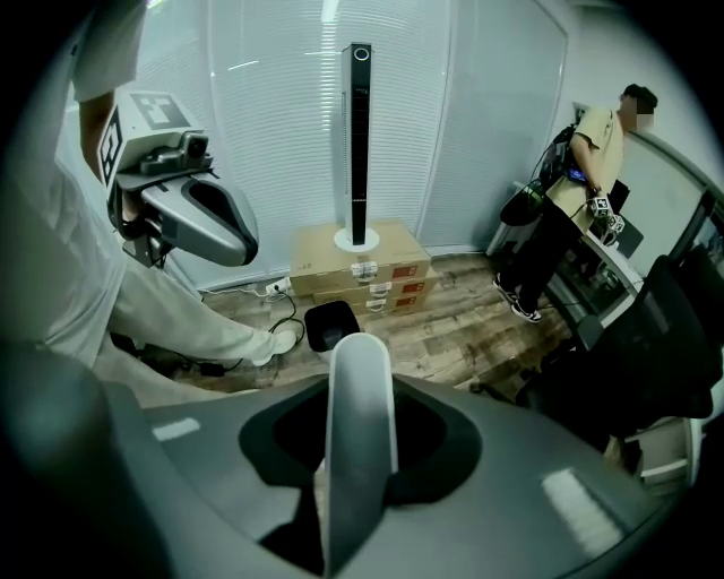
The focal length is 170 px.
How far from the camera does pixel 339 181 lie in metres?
0.881

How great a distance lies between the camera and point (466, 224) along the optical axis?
4.327ft

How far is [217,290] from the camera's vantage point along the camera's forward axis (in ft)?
3.848

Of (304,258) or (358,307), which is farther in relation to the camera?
(358,307)

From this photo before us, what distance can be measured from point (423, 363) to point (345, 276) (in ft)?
2.108

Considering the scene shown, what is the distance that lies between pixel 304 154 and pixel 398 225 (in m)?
0.689

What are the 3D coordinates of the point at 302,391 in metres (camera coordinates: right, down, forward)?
(-0.026, 0.046, 0.070)

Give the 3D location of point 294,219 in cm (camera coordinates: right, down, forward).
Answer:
(-41.0, -45.2, 98.8)

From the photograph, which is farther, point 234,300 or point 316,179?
point 234,300

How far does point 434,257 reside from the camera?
148.6 cm

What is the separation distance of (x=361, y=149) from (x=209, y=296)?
4.837 ft

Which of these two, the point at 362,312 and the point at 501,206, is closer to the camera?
the point at 362,312

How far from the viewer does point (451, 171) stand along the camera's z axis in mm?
942

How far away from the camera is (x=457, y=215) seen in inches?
48.38

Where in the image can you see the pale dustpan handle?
[359,417]

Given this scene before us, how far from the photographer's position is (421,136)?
750 mm

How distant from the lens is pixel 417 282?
93.5 cm

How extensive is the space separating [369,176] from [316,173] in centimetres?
35.9
